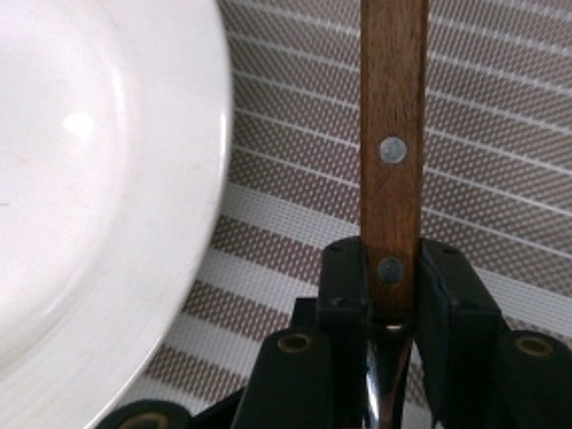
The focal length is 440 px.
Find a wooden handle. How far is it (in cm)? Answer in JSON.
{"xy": [403, 47], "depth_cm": 7.9}
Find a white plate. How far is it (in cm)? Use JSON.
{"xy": [75, 87], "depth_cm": 15.5}
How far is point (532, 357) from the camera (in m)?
0.06
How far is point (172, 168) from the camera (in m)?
0.12
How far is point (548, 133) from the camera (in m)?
0.14
